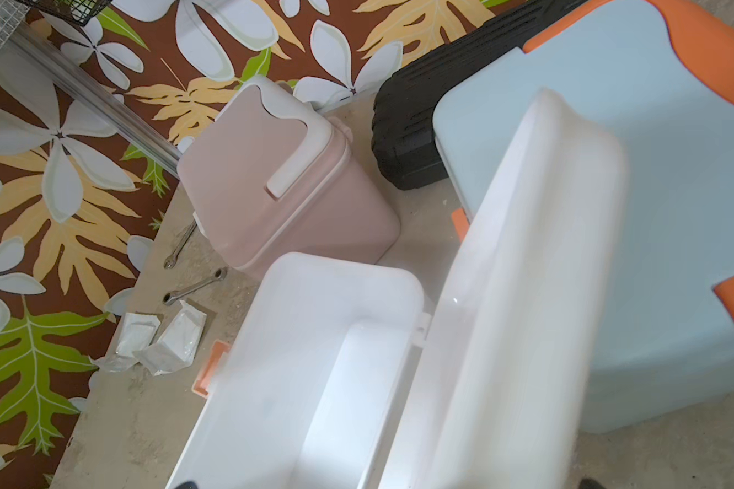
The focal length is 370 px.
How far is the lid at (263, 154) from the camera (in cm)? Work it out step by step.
Real size ≈ 15.1 cm
Opposite edges: (200, 227), (308, 105)
Size in pixels = √((308 − 200)² + (227 − 105)²) = 163 px
Depth = focal length × real size ÷ size in pixels = 370 × 15.1 ÷ 163 = 34.3 cm
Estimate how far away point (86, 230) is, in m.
0.71
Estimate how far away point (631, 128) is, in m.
0.19
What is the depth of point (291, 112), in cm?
36.0
